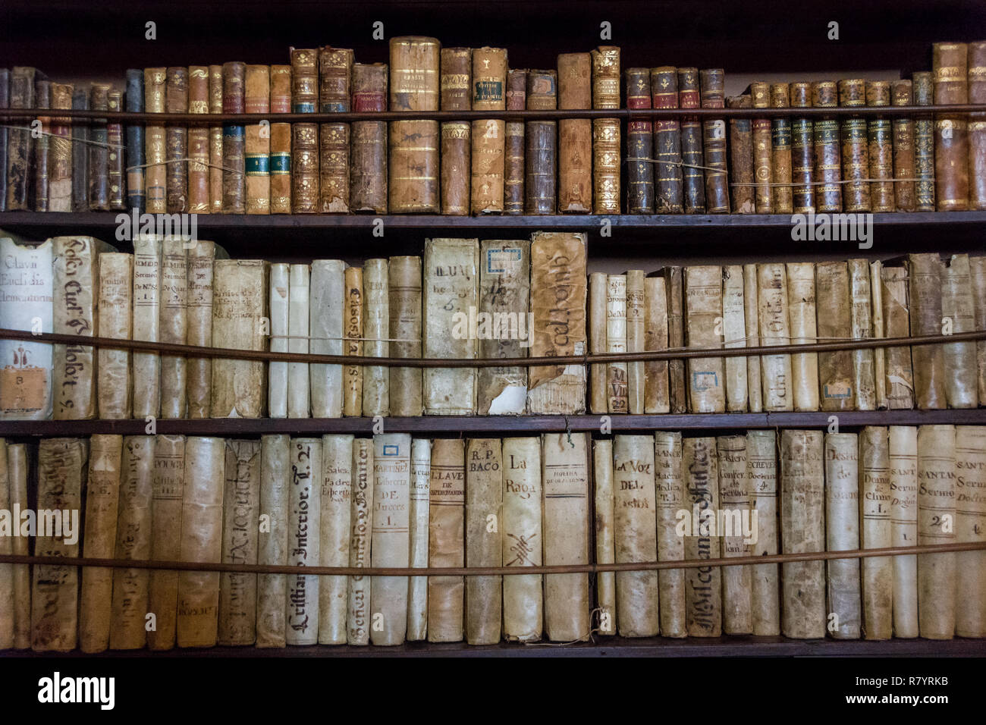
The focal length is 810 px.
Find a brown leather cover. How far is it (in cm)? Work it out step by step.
Pixel: (950, 127)
Edges: (949, 42), (953, 210)
Apparent span = √((953 - 949)² + (210 - 42)²) = 168 px
Real span ≈ 17.0 cm
Depth = focal length × real span / apparent span = 810 × 17.0 / 168 = 82.0 cm
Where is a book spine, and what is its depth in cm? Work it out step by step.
Pixel: (483, 538)
Edges: (483, 438), (483, 643)
Apparent span = 643 - 438 = 205 px
Real span ≈ 20.8 cm
Depth = focal length × real span / apparent span = 810 × 20.8 / 205 = 82.2 cm
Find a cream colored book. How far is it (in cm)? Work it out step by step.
Pixel: (91, 541)
Edges: (79, 648), (102, 435)
Apparent span = √((102 - 79)² + (648 - 435)²) = 214 px
Real span ≈ 21.0 cm
Depth = focal length × real span / apparent span = 810 × 21.0 / 214 = 79.5 cm
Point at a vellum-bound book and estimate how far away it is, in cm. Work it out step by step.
Pixel: (390, 535)
Edges: (387, 644), (391, 433)
Apparent span = √((391 - 387)² + (644 - 433)²) = 211 px
Real span ≈ 21.3 cm
Depth = focal length × real span / apparent span = 810 × 21.3 / 211 = 81.8 cm
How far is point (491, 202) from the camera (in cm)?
81.0
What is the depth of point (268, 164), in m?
0.81
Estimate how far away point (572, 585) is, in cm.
81.0
